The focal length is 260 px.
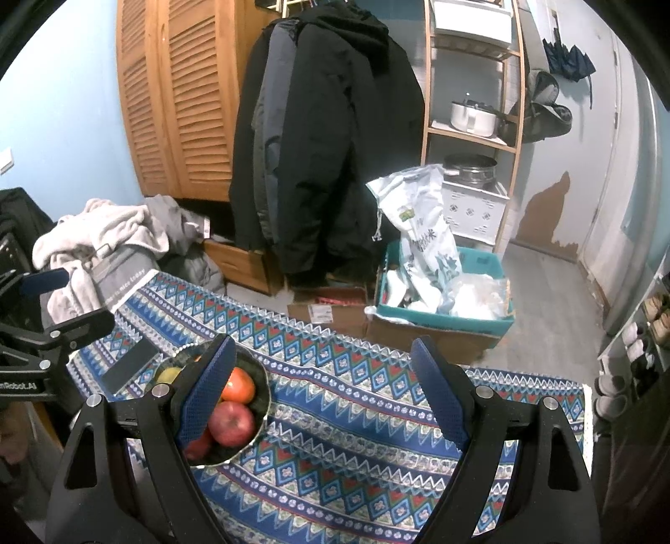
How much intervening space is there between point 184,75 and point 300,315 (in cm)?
92.4

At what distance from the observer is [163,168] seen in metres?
0.874

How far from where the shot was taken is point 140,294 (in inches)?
21.61

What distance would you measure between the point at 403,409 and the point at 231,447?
274mm

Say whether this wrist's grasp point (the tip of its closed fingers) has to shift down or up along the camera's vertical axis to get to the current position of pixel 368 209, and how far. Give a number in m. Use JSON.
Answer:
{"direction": "up", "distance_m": 0.189}

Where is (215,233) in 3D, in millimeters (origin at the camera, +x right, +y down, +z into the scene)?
(-493, -167, 1089)

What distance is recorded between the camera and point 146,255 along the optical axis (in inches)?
24.87

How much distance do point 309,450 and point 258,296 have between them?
0.832 m

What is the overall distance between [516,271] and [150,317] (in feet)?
5.372

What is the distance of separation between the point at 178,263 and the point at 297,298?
19.82 inches

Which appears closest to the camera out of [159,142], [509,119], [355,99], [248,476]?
[248,476]

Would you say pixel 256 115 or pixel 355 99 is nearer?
pixel 355 99

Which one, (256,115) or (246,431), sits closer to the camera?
(246,431)

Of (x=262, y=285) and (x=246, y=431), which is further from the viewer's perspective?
(x=262, y=285)

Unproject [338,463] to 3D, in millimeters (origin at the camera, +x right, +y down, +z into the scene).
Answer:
(20, 281, 298)

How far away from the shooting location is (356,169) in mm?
585

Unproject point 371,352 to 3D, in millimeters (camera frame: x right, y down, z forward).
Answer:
(83, 145, 433)

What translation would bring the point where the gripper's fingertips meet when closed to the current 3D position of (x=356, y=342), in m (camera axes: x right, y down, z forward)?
(0.058, 0.094, 0.323)

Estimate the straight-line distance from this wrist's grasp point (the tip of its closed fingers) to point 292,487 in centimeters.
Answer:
29.5

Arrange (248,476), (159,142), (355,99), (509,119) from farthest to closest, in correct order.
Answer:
(159,142) → (509,119) → (355,99) → (248,476)

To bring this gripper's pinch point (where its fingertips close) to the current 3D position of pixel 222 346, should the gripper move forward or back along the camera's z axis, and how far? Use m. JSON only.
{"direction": "back", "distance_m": 0.032}

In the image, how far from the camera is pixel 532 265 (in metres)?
1.191

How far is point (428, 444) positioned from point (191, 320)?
0.534 meters

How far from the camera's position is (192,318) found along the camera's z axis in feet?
1.734

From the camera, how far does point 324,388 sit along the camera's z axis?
1.265 feet

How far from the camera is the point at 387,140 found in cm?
56.9

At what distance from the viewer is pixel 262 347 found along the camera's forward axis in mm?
471
